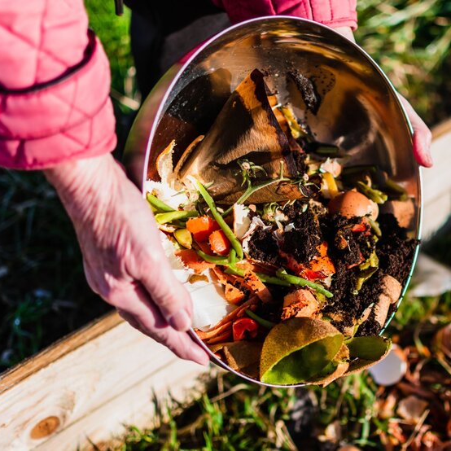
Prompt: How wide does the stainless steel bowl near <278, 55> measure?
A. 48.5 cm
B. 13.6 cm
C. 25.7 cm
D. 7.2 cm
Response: C.

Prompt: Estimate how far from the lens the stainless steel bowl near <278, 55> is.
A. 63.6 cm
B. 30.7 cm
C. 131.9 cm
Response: A.

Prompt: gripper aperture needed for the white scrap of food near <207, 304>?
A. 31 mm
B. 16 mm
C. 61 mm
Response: A.

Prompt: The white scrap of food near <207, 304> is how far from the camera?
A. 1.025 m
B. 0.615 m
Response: B.

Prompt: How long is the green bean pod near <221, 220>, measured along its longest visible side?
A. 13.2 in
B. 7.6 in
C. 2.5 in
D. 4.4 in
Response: C.

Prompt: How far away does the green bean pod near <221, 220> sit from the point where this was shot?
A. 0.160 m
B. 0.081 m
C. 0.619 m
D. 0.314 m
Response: C.

